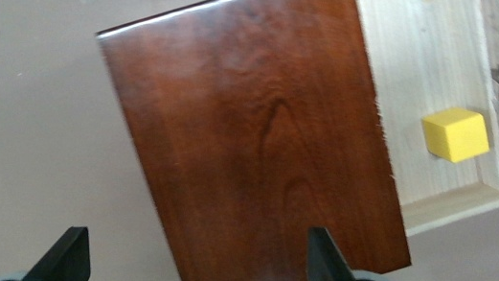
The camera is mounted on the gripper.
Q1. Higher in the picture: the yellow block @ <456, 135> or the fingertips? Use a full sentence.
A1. In the picture, the yellow block @ <456, 135> appears higher than the fingertips.

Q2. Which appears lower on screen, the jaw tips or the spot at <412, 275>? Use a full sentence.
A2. In the shot, the spot at <412, 275> appears lower than the jaw tips.

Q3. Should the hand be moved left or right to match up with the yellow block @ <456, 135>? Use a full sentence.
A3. To line up with the yellow block @ <456, 135>, the gripper must shift right.

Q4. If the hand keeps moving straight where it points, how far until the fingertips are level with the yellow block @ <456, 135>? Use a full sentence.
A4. Counting only the direction the gripper points, the yellow block @ <456, 135> is ahead of the jaw tips by 281 millimetres.

